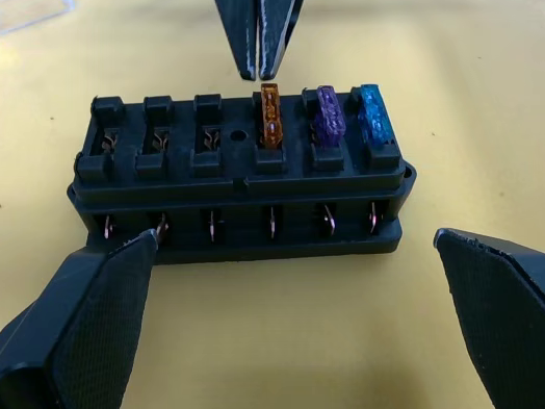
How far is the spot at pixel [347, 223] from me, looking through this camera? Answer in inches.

4.8 inches.

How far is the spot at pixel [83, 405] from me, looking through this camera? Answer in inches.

2.4 inches.

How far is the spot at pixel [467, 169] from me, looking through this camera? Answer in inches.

5.6 inches.

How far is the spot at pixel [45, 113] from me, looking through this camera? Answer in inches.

6.6 inches.

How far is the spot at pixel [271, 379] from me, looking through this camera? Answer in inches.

4.1 inches.

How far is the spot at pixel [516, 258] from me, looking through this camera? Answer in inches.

2.9 inches.

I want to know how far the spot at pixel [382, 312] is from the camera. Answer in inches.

4.5 inches.

